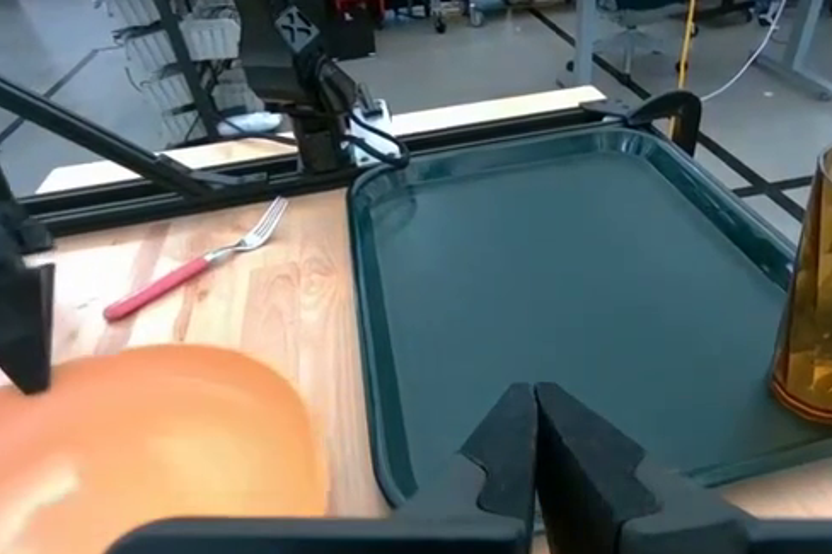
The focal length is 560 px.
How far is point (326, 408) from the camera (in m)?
0.373
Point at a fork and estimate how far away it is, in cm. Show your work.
Position in the image: (198, 268)
Endpoints: (113, 321), (284, 212)
Size in pixels = sqrt((284 - 113)**2 + (321 - 212)**2) = 203 px
Actual size ~ 18.6 cm
Depth = focal length * actual size / size in pixels = 560 * 18.6 / 203 = 51.3 cm
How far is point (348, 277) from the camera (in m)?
0.483
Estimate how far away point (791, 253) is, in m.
0.431
